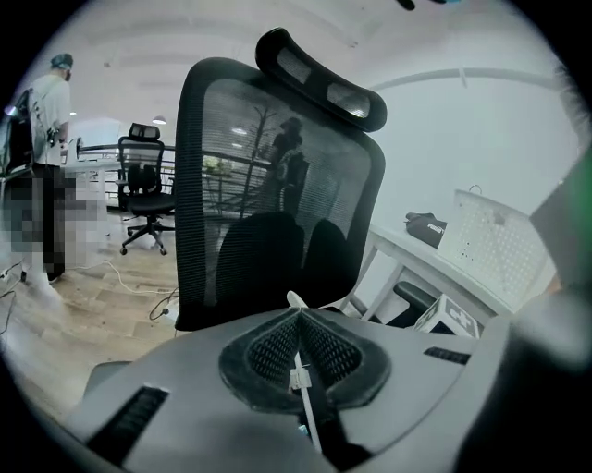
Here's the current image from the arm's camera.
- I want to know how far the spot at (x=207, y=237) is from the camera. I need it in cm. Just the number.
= 19.7
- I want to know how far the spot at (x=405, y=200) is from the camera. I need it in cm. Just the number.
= 82.8
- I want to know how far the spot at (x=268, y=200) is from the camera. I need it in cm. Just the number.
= 23.7
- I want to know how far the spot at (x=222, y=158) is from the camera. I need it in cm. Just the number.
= 17.8
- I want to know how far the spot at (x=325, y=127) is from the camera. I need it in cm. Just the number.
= 25.8
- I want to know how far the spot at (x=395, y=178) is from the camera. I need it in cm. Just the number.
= 89.4
